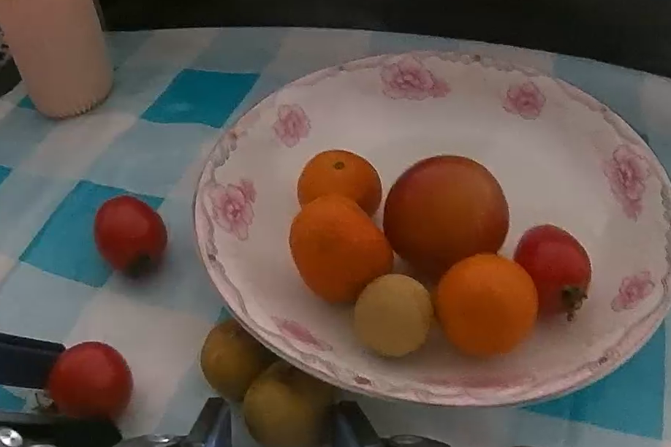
Which way should the tomato seen at (550, 252) slide to get farther from the centre of the photo, left or right?
Right

With x counting up from the image's left edge, would assigning the yellow fruit seen at (392, 311)'s x to the tomato seen at (550, 252) by mistake give an x that is too large or too small?
Too small

